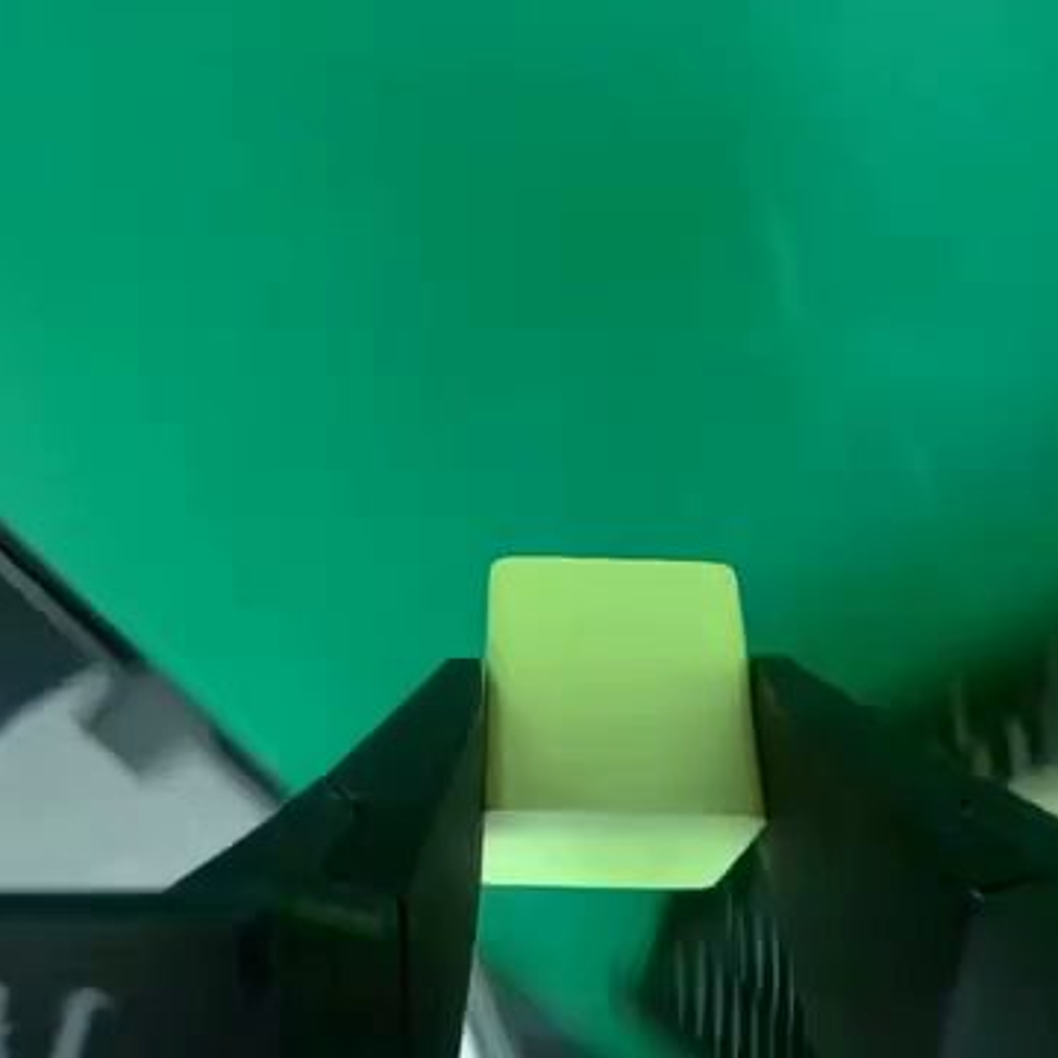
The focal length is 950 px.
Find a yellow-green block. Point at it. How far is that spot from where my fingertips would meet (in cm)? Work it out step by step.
Where the fingertips would meet: at (615, 695), depth ≈ 10.9 cm
Yellow-green block: at (609, 721), depth ≈ 9.9 cm
Forward = object depth - fingertip depth = 9.9 - 10.9 = -1.0 cm
Right of the fingertips ≈ -0.2 cm
Down from the fingertips ≈ 0.1 cm
Straight-line distance = √(forward² + right² + down²) = √((-1.0)² + (-0.2)² + 0.1²) = 1.0 cm
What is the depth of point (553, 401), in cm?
20.4
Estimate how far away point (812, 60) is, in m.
0.167
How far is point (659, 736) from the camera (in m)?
0.098
